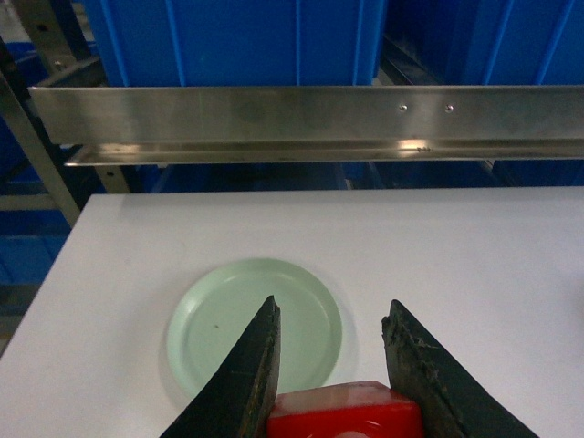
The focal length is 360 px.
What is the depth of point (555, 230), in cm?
52.2
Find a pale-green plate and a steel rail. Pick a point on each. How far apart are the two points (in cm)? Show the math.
Pale-green plate: pixel (219, 328), depth ≈ 39.7 cm
Steel rail: pixel (310, 119), depth ≈ 42.5 cm
Offset in the image plane ≈ 25.8 cm
Depth offset = 42.5 - 39.7 = 2.8 cm
Total distance = √(offset in the image plane² + depth offset²) = √(25.8² + 2.8²) = 26.0 cm
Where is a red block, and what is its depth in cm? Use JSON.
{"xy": [347, 416], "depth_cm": 7.2}
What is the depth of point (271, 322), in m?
0.085
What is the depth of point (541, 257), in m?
0.484
